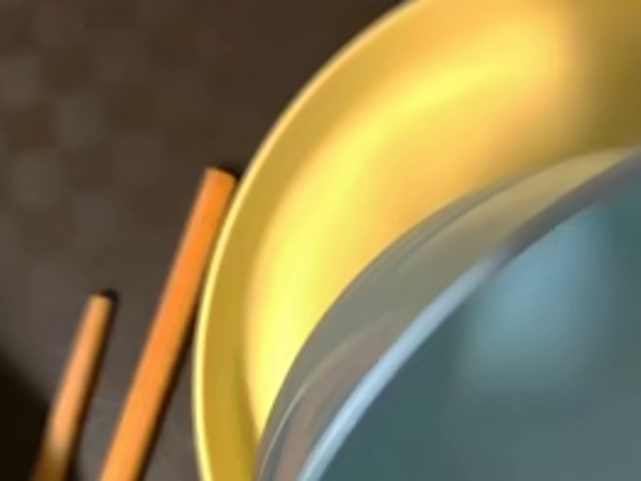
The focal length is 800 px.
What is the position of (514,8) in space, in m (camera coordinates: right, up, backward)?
(0.041, 0.050, -0.180)

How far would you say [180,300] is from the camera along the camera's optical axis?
0.179 m

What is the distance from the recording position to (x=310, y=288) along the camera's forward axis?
178 millimetres

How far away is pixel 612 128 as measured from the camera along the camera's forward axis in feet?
0.620

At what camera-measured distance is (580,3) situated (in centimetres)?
18.2

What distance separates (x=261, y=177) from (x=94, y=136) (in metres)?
0.047

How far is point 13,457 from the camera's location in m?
0.174

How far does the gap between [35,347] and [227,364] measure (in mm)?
47

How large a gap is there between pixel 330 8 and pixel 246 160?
1.70 inches

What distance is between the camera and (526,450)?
125 mm

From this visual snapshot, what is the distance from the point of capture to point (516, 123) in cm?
18.6

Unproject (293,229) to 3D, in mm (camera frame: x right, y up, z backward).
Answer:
(-6, 2, -176)

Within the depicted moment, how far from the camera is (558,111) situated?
18.6cm

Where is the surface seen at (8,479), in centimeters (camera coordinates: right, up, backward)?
(-7.1, -5.5, -17.3)

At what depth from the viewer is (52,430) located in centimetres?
17.4

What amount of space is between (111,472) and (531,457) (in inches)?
3.67

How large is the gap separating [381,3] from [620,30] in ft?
0.177

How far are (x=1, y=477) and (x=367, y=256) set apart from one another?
3.82 inches
